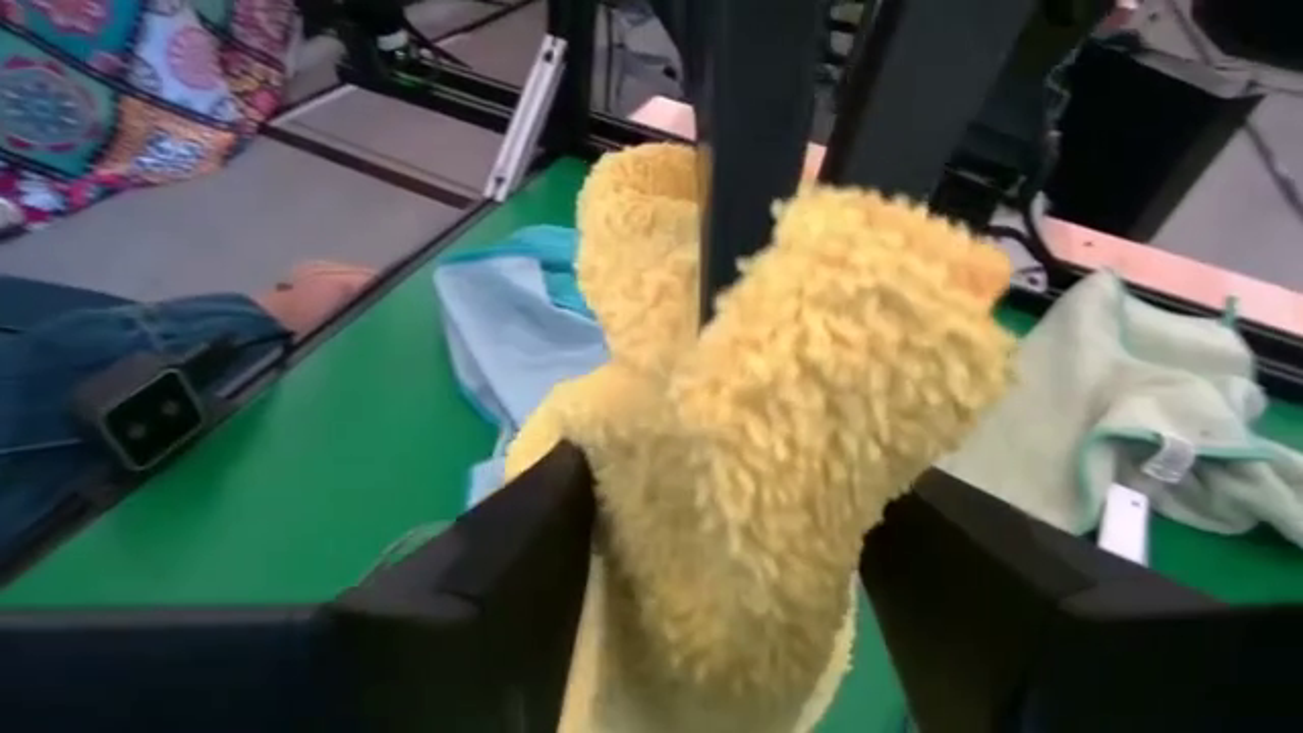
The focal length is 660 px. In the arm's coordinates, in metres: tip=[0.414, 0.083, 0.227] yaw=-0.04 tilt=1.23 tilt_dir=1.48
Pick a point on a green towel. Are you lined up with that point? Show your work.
Green towel: pixel (1137, 385)
Where the gripper would land, going straight down: (712, 479)
Gap right in the image ≈ 0.320 m
Gap up in the image ≈ 0.236 m
Image right, in the arm's axes = (cos(yaw), sin(yaw)) = (cos(-0.04), sin(-0.04)) = (0.999, -0.040)
Image up, in the arm's axes = (-sin(yaw), cos(yaw)) = (0.040, 0.999)
Move = gap right * image right + gap up * image up = 0.320 * (0.999, -0.040) + 0.236 * (0.040, 0.999) = (0.329, 0.223) m
Target = tip + move = (0.414, 0.083) + (0.329, 0.223) = (0.743, 0.306) m
Length of the move = sqrt(0.329^2 + 0.223^2) = 0.397 m
Lined up (within 0.02 m)? 0.397 >= 0.02, so no
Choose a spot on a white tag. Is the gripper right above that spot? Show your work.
White tag: pixel (1124, 522)
Where the gripper would land, going straight down: (712, 479)
Gap right in the image ≈ 0.289 m
Gap up in the image ≈ 0.156 m, ignoring height (the point only appears below the landing spot because of the viewpoint)
Image right, in the arm's axes = (cos(yaw), sin(yaw)) = (cos(-0.04), sin(-0.04)) = (0.999, -0.040)
Image up, in the arm's axes = (-sin(yaw), cos(yaw)) = (0.040, 0.999)
Move = gap right * image right + gap up * image up = 0.289 * (0.999, -0.040) + 0.156 * (0.040, 0.999) = (0.295, 0.144) m
Target = tip + move = (0.414, 0.083) + (0.295, 0.144) = (0.709, 0.227) m
Length of the move = sqrt(0.295^2 + 0.144^2) = 0.328 m
Lined up (within 0.02 m)? 0.328 >= 0.02, so no
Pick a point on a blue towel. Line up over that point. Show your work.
Blue towel: pixel (522, 328)
Where the gripper would land, going straight down: (712, 479)
Gap right in the image ≈ -0.071 m
Gap up in the image ≈ 0.274 m
Image right, in the arm's axes = (cos(yaw), sin(yaw)) = (cos(-0.04), sin(-0.04)) = (0.999, -0.040)
Image up, in the arm's axes = (-sin(yaw), cos(yaw)) = (0.040, 0.999)
Move = gap right * image right + gap up * image up = -0.071 * (0.999, -0.040) + 0.274 * (0.040, 0.999) = (-0.060, 0.277) m
Target = tip + move = (0.414, 0.083) + (-0.060, 0.277) = (0.354, 0.360) m
Length of the move = sqrt((-0.060)^2 + 0.277^2) = 0.283 m
Already lined up (within 0.02 m)? 0.283 >= 0.02, so no
